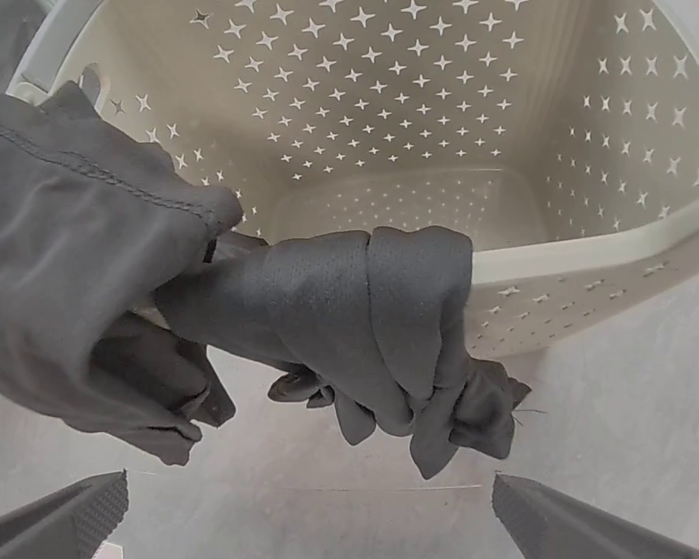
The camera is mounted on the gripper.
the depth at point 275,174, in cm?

About 47.1 cm

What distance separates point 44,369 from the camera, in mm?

About 95 mm

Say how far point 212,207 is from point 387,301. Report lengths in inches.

About 2.4 in

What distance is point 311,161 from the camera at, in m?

About 0.460 m

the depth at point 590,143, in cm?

About 29.4 cm

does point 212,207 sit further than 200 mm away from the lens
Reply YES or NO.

NO

